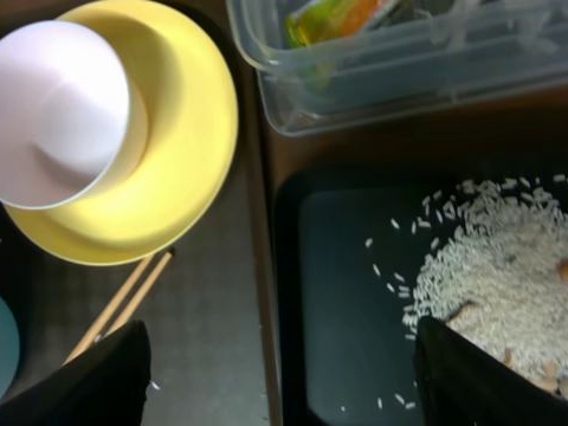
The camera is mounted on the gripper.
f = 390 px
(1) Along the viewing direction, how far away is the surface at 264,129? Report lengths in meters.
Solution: 0.261 m.
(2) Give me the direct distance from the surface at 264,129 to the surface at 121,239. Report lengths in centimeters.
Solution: 12.7 cm.
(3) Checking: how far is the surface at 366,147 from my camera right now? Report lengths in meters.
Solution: 0.250 m.
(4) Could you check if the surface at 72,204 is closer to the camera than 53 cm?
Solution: Yes.
